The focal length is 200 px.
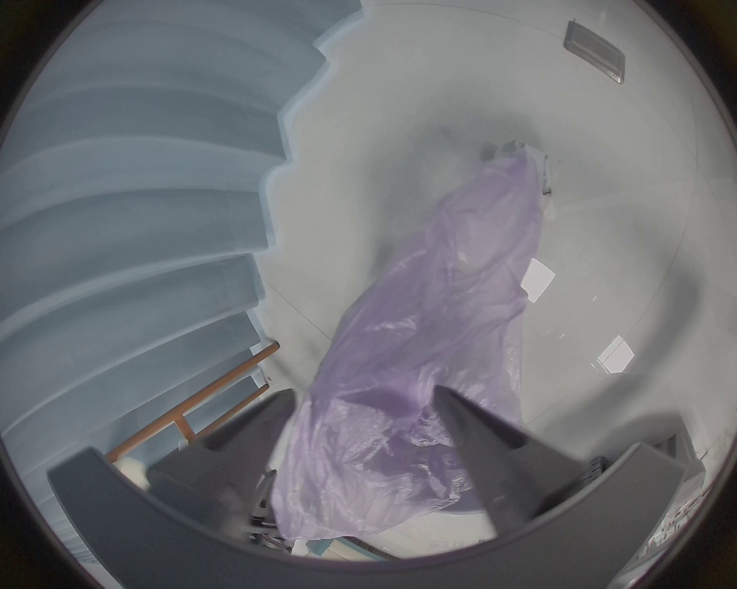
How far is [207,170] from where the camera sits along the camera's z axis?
0.29 metres

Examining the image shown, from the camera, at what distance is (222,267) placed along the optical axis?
47.3 cm

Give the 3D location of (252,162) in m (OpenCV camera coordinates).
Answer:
(-0.242, -0.280, 0.337)

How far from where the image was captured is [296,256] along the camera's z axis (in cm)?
47.9

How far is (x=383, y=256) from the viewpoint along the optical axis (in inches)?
14.39

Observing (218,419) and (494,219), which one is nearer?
(494,219)

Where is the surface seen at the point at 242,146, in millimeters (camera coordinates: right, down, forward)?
(-231, -277, 278)

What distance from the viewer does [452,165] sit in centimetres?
25.9

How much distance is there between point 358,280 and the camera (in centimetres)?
41.0

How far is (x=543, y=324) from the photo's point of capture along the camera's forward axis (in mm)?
255

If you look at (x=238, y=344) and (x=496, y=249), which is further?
(x=238, y=344)

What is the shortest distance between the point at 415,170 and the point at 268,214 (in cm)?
39.0

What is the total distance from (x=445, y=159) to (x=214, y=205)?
461 millimetres

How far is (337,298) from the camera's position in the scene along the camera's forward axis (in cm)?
45.0

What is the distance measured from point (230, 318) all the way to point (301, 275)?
328 millimetres

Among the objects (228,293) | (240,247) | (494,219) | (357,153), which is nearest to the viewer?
(494,219)

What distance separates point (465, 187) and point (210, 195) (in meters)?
0.50

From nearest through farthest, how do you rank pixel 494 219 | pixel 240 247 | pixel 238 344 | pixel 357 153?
pixel 494 219 < pixel 357 153 < pixel 240 247 < pixel 238 344

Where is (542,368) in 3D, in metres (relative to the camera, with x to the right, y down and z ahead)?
(0.313, 0.131, 0.269)

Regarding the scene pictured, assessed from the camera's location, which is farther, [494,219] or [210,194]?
[210,194]

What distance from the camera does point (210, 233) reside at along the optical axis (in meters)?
0.34

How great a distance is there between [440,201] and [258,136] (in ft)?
1.25

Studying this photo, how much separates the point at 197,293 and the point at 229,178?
29.0 cm
